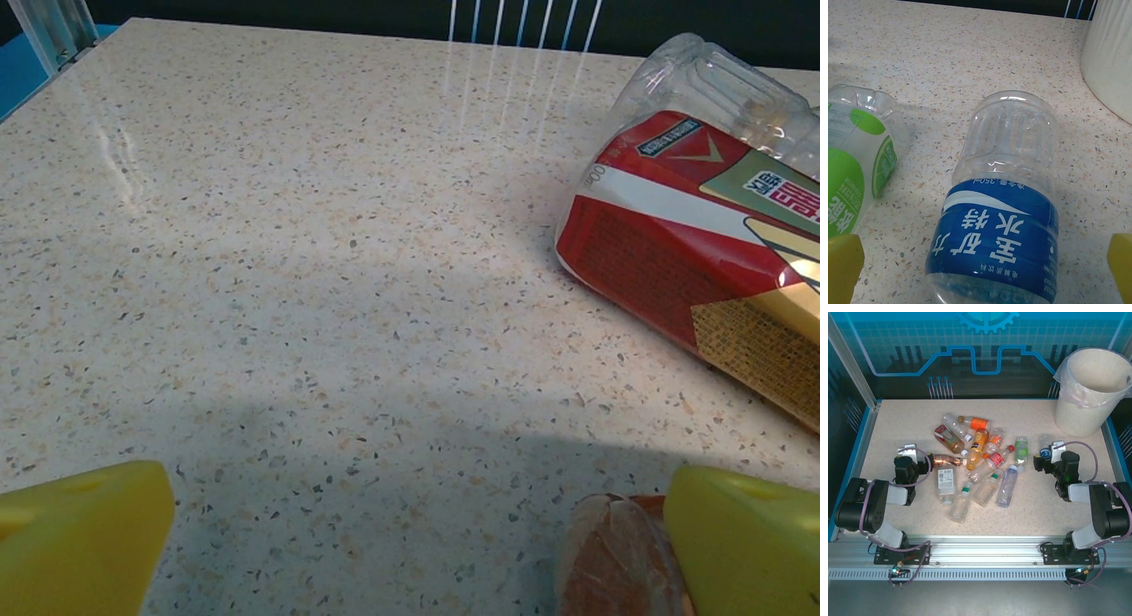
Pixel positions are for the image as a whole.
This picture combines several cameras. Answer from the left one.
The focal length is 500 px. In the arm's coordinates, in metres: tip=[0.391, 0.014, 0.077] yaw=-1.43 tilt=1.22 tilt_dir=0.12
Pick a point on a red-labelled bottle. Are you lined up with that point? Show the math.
Red-labelled bottle: at (679, 257)
Going straight down, the gripper lands at: (402, 584)
Offset right in the picture ~ 0.090 m
Offset up in the picture ~ 0.090 m
Picture right, in the arm's axes = (cos(yaw), sin(yaw)) = (cos(-1.43), sin(-1.43)) = (0.140, -0.990)
Picture up, in the arm's axes = (-sin(yaw), cos(yaw)) = (0.990, 0.140)
Move = offset right * picture right + offset up * picture up = 0.090 * (0.140, -0.990) + 0.090 * (0.990, 0.140) = (0.102, -0.076) m
Target = tip + move = (0.391, 0.014) + (0.102, -0.076) = (0.493, -0.062) m
Length of the move = sqrt(0.102**2 + (-0.076)**2) = 0.127 m
Lined up (within 0.02 m)? 0.127 >= 0.02, so no
